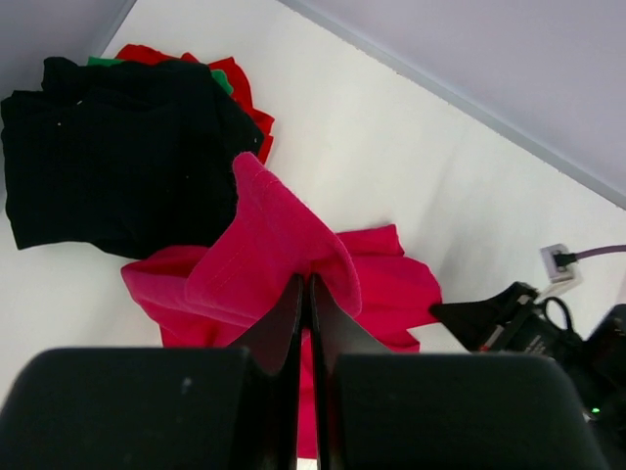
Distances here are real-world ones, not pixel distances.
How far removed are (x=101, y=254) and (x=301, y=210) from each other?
422 mm

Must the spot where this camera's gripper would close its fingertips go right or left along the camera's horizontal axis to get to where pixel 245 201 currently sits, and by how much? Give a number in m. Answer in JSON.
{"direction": "left", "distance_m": 0.025}

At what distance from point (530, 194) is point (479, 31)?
277mm

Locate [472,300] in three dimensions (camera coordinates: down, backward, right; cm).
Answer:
(9.6, -58.6, 24.4)

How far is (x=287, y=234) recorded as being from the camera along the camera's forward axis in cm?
14.7

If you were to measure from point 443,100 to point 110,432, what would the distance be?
26.16 inches

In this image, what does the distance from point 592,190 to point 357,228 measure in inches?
17.33

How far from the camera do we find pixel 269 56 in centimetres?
55.1

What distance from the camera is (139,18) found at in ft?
1.689

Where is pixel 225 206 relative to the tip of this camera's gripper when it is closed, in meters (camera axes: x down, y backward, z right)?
(-0.055, -0.302, -0.100)

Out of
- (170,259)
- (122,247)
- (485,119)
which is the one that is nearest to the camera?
(170,259)

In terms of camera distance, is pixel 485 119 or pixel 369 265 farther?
pixel 485 119

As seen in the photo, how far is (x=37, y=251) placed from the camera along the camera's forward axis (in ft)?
1.509

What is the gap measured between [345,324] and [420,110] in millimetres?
571

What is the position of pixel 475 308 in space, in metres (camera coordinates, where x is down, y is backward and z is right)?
(0.087, -0.463, 0.196)

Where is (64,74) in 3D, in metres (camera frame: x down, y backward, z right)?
(-0.174, -0.408, -0.269)

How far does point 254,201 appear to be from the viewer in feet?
0.523

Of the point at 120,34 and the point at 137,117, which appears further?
the point at 120,34

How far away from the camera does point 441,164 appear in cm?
59.7

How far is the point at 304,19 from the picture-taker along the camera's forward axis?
0.570 metres

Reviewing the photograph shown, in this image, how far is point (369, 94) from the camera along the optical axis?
0.581 metres

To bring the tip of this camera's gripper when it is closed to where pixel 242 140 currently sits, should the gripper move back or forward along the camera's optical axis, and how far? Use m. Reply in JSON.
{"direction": "forward", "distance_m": 0.299}

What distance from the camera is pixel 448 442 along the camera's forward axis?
3.0 cm

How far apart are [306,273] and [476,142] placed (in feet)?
1.853

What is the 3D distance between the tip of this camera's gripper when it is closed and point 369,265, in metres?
0.381

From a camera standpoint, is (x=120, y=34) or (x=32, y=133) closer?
(x=32, y=133)

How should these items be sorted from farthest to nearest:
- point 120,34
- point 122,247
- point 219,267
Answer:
point 120,34, point 122,247, point 219,267
